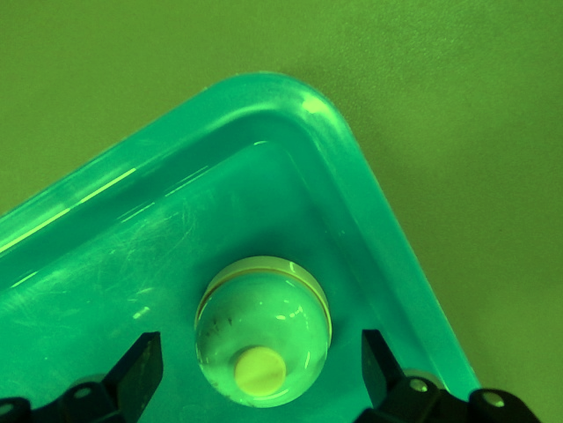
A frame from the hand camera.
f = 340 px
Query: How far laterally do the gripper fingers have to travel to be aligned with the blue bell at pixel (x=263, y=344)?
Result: right by 3 mm
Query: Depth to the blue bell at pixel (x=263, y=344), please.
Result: 130 mm
